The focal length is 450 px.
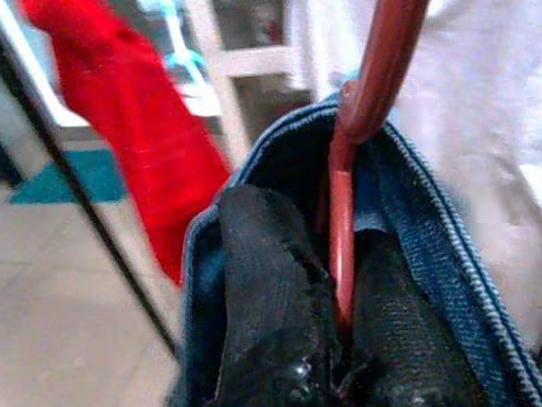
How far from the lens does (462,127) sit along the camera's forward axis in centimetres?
48.6

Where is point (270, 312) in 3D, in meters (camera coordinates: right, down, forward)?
(0.000, 0.015, 0.061)

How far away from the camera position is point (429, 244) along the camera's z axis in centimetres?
8.6

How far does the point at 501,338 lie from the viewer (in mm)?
72

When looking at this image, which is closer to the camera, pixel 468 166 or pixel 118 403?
pixel 468 166

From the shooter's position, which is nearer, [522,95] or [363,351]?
[363,351]

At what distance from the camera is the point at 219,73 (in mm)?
1108

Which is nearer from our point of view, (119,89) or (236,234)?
(236,234)

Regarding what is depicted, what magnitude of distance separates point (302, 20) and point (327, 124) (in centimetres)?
50.2

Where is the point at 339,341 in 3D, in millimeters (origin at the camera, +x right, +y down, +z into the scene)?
(9, 19, 61)

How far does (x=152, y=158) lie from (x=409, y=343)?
0.368 meters

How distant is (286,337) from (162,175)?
366mm

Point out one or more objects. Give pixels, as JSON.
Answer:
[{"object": "red hanger", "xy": [381, 84]}]

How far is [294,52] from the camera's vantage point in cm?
59.2

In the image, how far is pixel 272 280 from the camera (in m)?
0.066

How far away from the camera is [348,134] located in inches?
3.02

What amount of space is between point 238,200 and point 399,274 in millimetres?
36

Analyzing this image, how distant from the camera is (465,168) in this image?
51.4cm
